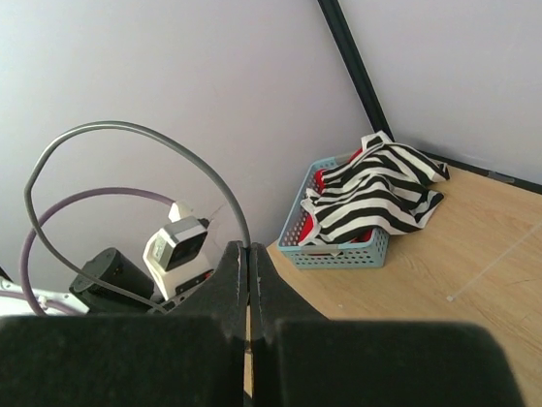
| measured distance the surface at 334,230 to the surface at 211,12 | 49.7 centimeters |
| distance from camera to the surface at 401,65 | 79.2 centimeters |
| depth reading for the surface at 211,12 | 74.5 centimeters |
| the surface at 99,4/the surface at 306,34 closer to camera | the surface at 99,4 |
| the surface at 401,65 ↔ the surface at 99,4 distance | 59.9 centimeters |
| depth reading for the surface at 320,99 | 92.3 centimeters |
